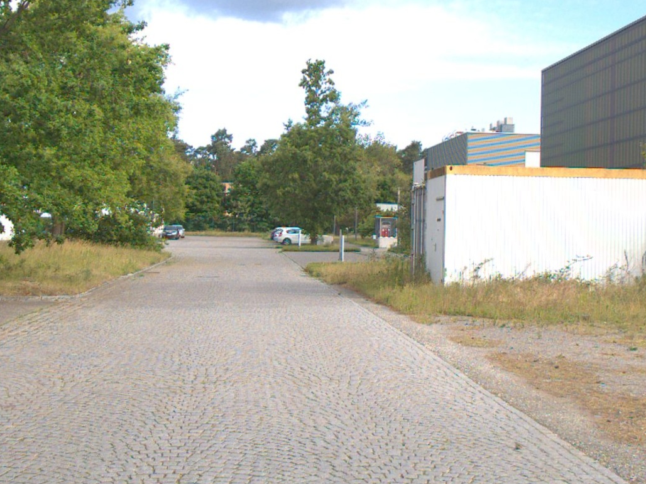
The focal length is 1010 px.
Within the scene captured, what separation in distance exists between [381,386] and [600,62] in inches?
1696

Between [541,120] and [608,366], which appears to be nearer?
[608,366]

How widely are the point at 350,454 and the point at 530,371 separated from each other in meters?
5.21

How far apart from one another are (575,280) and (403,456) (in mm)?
15433

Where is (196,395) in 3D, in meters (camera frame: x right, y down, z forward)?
(-1.17, 1.35, 9.36)

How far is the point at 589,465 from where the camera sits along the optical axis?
6865 mm

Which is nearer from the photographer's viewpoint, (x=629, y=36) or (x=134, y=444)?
(x=134, y=444)

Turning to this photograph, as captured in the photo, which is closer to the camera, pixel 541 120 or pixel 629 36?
pixel 629 36

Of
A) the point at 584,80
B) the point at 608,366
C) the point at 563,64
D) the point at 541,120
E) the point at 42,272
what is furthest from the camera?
the point at 541,120

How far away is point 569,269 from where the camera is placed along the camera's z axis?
22091 millimetres

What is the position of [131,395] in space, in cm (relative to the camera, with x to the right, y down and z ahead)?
(-176, 135, 929)

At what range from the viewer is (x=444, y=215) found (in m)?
22.3

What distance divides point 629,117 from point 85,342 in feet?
122

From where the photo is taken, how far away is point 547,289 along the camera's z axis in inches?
765

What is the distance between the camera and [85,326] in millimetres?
16075

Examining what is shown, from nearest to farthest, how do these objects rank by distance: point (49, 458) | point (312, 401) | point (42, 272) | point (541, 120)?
point (49, 458), point (312, 401), point (42, 272), point (541, 120)

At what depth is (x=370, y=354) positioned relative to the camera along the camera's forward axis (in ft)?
41.5

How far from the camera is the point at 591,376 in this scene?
36.8ft

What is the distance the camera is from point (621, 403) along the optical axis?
9468 millimetres

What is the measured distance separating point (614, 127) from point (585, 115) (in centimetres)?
427

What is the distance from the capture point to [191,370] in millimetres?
11060

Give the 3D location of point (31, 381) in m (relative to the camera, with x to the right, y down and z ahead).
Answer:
(-2.95, 1.35, 10.15)

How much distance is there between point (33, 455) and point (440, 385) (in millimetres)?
4650
